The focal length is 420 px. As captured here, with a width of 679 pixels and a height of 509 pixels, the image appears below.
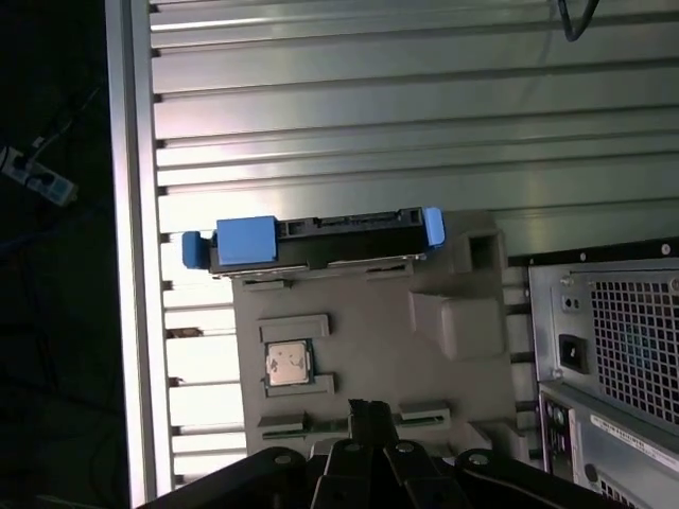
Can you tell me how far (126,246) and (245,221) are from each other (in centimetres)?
20.6

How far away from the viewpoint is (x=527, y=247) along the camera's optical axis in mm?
348

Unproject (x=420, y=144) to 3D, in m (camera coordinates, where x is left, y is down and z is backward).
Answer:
(-0.068, -0.097, -0.352)

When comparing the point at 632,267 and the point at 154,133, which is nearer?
the point at 632,267

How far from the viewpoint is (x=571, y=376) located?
309mm

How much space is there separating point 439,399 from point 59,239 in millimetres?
1191

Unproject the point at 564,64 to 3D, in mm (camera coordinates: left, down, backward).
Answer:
(-193, -168, -355)

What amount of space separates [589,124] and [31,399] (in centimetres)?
140.5

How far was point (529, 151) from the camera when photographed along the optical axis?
1.152ft

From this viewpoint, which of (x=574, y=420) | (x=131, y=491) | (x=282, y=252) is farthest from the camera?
(x=131, y=491)

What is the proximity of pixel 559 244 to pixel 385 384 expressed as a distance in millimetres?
185

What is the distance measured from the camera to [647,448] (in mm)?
214

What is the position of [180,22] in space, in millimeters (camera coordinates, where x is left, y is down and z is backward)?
(136, -204, -356)

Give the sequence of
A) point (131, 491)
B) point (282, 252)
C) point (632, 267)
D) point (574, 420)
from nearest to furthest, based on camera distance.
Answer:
point (282, 252), point (632, 267), point (574, 420), point (131, 491)

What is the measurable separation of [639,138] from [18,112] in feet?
4.783

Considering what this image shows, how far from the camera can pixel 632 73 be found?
354 millimetres

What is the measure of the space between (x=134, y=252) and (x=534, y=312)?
0.332 m

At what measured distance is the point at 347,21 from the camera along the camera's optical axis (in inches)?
14.00

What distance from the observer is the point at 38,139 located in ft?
3.841

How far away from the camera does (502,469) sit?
102mm

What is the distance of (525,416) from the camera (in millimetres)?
342

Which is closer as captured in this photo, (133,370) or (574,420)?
(574,420)
